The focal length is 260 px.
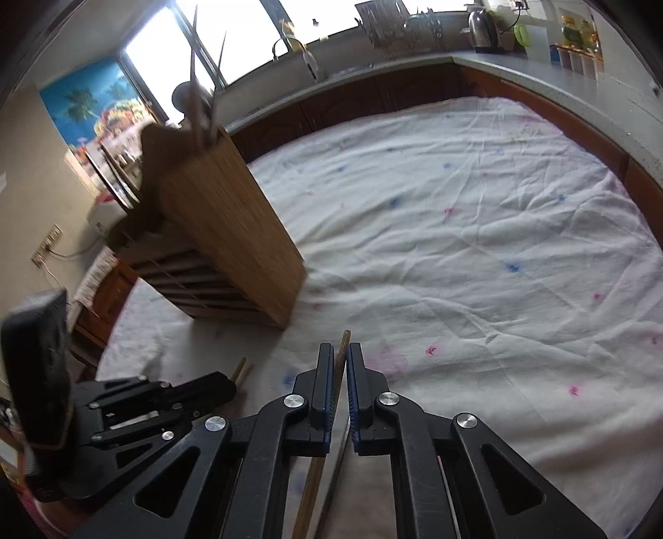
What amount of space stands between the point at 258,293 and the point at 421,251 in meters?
0.124

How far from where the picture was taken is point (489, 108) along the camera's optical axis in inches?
11.16

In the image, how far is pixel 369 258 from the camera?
204 mm

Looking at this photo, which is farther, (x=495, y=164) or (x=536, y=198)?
(x=495, y=164)

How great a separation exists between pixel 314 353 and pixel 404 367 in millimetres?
63

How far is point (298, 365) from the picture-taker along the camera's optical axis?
170 mm

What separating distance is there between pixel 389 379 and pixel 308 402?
7.7cm

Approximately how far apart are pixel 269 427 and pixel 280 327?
13.1 centimetres

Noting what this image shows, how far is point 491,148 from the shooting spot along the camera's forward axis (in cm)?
23.1

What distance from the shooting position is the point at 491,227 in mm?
172

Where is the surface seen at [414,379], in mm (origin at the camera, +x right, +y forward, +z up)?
(44, 134, -55)

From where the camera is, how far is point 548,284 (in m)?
0.126

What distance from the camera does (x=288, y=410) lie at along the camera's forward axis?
0.071m

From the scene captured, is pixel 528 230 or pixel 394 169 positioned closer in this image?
pixel 528 230

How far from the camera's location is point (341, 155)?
0.346 meters

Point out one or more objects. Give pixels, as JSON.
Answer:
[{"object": "counter", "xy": [539, 71]}]

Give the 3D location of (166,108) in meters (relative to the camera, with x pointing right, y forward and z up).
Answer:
(-1.498, 1.458, 1.542)

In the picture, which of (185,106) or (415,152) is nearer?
(185,106)
